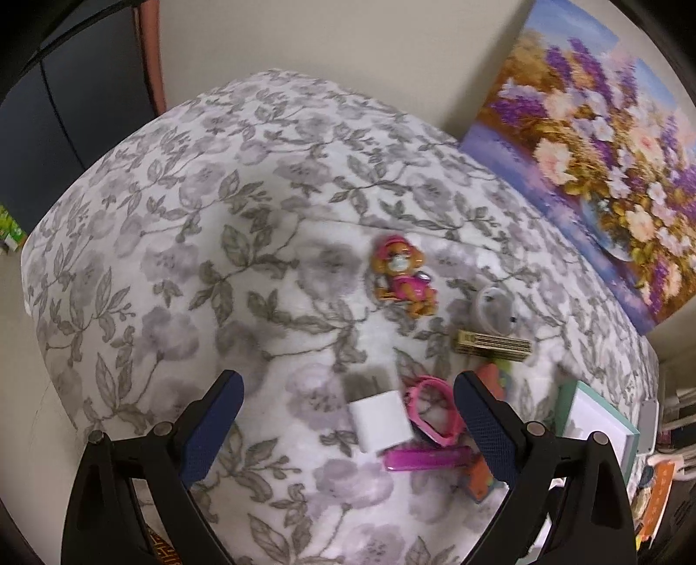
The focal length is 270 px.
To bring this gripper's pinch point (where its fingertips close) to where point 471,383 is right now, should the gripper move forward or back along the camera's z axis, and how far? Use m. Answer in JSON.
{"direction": "back", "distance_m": 0.035}

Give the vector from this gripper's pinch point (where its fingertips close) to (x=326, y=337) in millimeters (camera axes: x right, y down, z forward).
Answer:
(-18, -2, 98)

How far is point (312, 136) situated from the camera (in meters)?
0.339

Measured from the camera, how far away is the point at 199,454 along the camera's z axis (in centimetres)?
6.6

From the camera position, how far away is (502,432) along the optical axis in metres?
0.068

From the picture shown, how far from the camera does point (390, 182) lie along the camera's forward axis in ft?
1.048

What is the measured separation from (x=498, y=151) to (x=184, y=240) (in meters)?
0.483

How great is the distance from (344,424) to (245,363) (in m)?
0.097

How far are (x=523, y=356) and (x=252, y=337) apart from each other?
10.05 inches

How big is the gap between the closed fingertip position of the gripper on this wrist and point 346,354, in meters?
0.095

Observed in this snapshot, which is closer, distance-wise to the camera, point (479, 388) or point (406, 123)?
point (479, 388)

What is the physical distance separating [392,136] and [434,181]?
0.369ft

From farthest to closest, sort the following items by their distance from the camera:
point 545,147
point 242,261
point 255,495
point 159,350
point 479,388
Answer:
point 545,147 → point 242,261 → point 159,350 → point 255,495 → point 479,388

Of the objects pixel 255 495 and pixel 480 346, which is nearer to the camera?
pixel 255 495

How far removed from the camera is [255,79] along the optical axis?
41.8 centimetres

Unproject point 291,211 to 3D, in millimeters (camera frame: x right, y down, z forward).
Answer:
(-60, -94, 274)

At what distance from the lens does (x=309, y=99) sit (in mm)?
390

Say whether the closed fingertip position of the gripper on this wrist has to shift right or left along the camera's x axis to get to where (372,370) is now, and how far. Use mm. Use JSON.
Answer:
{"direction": "right", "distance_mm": 22}

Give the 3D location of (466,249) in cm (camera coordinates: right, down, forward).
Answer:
(13.6, -5.6, 27.9)

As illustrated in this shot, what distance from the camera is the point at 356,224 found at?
268mm

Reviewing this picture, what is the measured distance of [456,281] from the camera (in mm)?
273

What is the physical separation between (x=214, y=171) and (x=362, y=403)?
12.55 inches

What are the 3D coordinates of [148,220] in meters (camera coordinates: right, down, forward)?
(-0.238, -0.094, 0.246)

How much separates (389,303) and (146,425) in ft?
0.843

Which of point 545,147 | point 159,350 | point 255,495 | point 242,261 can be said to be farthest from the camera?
point 545,147

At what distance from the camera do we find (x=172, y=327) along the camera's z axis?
0.679ft
